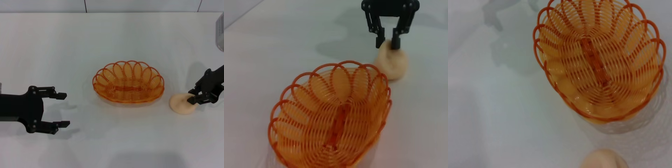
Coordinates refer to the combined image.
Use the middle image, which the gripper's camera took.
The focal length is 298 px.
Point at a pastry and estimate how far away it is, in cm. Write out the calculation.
Pixel: (393, 62)
Endpoints: (378, 51), (405, 72)
Span in pixels = √((405 − 378)² + (72 − 51)²) = 34 px
Physical span ≈ 5.0 cm
Distance from the camera = focal length × physical span ÷ span in pixels = 298 × 5.0 ÷ 34 = 43.8 cm
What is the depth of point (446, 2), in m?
0.703
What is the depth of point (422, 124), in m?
0.375
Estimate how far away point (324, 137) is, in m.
0.356
